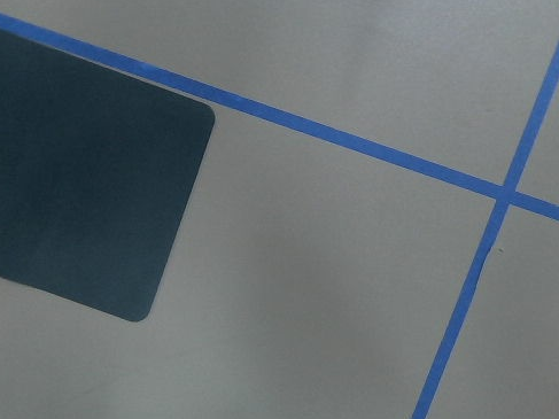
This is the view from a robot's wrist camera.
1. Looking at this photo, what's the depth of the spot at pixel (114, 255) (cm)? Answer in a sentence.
Looking through the camera, the spot at pixel (114, 255) is about 38.6 cm away.
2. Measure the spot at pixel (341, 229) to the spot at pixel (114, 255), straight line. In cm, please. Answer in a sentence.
The spot at pixel (341, 229) and the spot at pixel (114, 255) sit about 16.4 cm from each other.
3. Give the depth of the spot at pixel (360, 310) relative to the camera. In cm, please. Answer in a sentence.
The spot at pixel (360, 310) appears at a camera distance of 38.6 cm.
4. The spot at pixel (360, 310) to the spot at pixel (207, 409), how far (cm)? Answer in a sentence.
The spot at pixel (360, 310) and the spot at pixel (207, 409) sit about 13.6 cm from each other.
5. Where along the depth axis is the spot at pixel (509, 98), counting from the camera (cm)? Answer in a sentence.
From the lens, the spot at pixel (509, 98) is about 36.1 cm away.
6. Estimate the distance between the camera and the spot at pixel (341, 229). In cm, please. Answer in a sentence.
From the lens, the spot at pixel (341, 229) is about 37.8 cm away.
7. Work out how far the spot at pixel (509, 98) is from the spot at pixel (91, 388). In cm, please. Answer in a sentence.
The estimated distance from the spot at pixel (91, 388) to the spot at pixel (509, 98) is 36.7 cm.
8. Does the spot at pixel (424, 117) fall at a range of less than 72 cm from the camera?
Yes
